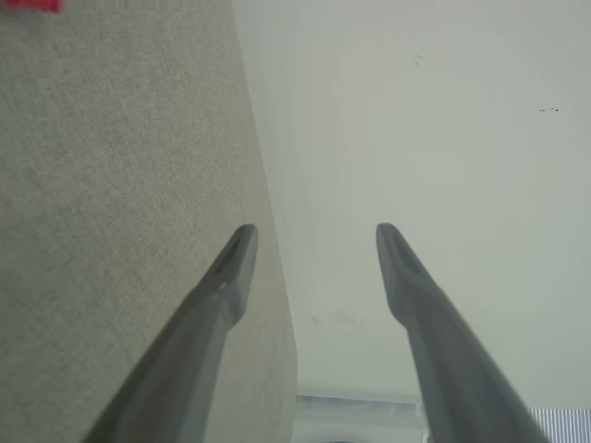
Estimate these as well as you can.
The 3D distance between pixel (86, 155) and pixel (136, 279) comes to 2.7 inches.
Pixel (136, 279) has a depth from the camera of 6.8 inches.
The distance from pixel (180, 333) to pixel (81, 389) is 4.6 inches.
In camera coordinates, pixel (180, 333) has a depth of 2.8 inches.
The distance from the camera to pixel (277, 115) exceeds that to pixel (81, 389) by 18.0 inches.
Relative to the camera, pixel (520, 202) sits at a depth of 24.1 inches.
